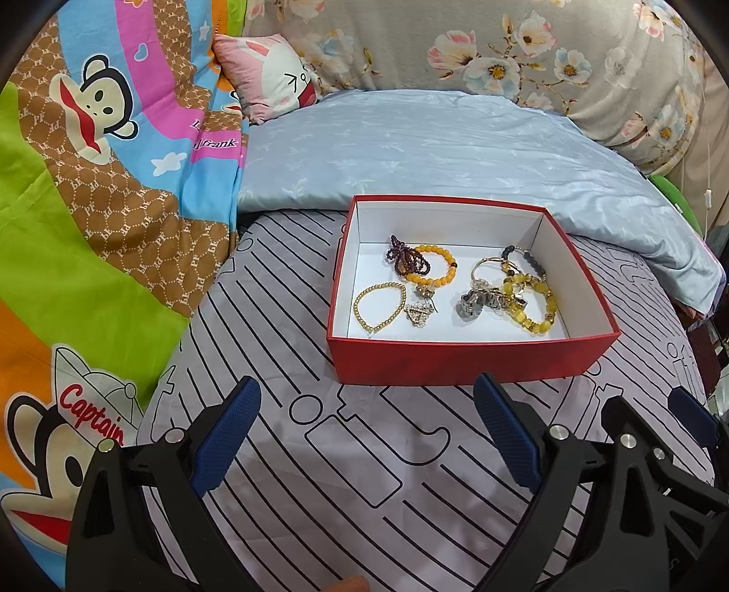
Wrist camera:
**Less than 10 centimetres from the camera: is that where the red box at pixel (455, 359) is?**
No.

**Can you see whether the folded light blue quilt at pixel (433, 150) or the pink pillow at pixel (269, 78) is farther from the camera?**
The pink pillow.

**How far from the camera would you say the point at (153, 176) is? A rough figure will do. Don't use digits.**
Thirty-one centimetres.

**which one is more distant the point at (562, 431) or the point at (327, 127)**
The point at (327, 127).

